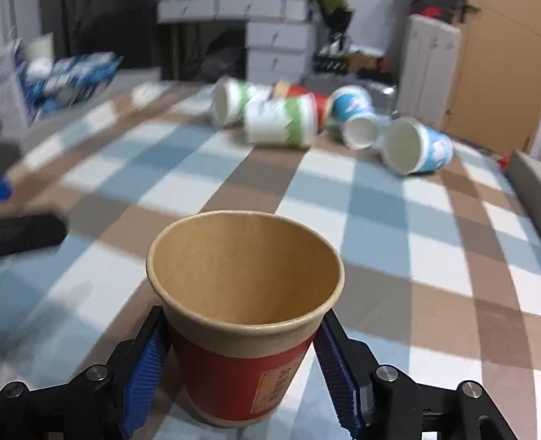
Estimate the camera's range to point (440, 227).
roughly 28.5 cm

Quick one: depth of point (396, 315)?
roughly 19.7 cm

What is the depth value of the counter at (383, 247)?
roughly 25.3 cm

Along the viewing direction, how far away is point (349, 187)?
roughly 32.5 cm

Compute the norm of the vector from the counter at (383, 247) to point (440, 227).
roughly 8.8 cm

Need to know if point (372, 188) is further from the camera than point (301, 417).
yes

